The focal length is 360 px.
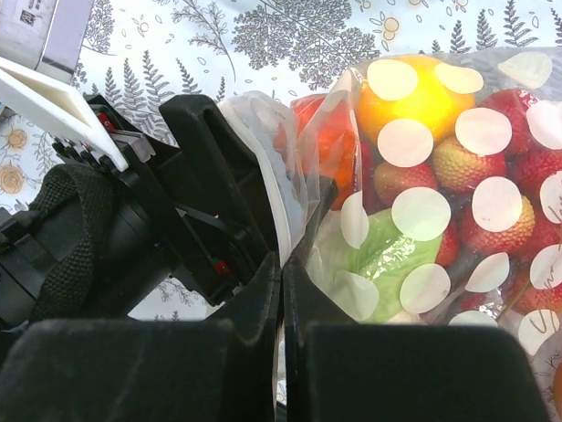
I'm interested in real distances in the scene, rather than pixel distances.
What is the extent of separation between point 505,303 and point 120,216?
18.8 cm

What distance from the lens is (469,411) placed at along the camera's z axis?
0.095 ft

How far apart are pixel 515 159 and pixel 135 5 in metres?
0.310

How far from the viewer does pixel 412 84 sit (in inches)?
7.96

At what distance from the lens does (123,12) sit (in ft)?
1.003

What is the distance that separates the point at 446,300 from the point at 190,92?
0.250 meters

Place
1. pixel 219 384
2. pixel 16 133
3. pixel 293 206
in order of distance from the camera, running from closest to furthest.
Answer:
pixel 219 384 → pixel 293 206 → pixel 16 133

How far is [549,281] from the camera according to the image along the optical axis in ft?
0.597

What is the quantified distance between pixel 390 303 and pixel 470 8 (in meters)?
0.229

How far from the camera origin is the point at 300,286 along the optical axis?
104 millimetres

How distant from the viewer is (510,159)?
0.186 metres

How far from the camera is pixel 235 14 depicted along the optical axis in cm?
29.0

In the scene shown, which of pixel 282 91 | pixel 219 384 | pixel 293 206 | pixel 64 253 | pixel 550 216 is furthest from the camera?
pixel 282 91

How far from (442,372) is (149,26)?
34.5 cm

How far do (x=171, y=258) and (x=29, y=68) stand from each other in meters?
0.085

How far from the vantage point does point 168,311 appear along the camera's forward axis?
12.99 inches

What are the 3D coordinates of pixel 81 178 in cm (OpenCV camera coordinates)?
(-7.7, -1.2, 13.8)

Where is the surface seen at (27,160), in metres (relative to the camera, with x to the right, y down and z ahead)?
(-0.238, -0.048, 0.337)

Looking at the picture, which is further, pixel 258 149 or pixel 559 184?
pixel 559 184

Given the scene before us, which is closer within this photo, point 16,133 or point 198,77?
point 198,77

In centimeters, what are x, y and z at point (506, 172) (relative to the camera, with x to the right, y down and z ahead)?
(11.8, -2.0, 18.4)

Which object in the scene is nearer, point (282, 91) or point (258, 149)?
point (258, 149)

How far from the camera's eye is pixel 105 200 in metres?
0.139
